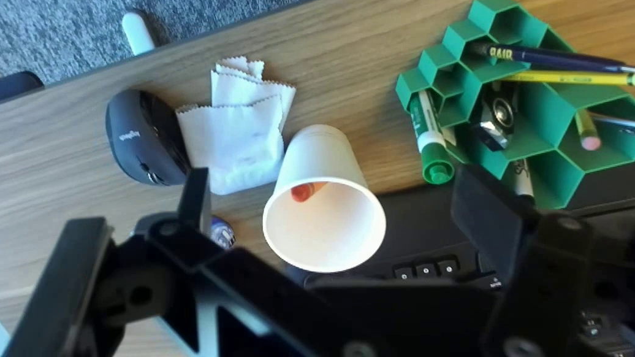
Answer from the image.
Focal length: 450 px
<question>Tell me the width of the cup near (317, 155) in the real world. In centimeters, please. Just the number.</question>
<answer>8.5</answer>
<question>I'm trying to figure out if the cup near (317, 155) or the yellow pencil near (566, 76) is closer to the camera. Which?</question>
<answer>yellow pencil</answer>
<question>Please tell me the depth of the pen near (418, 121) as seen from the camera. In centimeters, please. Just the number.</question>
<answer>32.5</answer>
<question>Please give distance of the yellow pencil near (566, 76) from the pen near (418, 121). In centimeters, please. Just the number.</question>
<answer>9.1</answer>
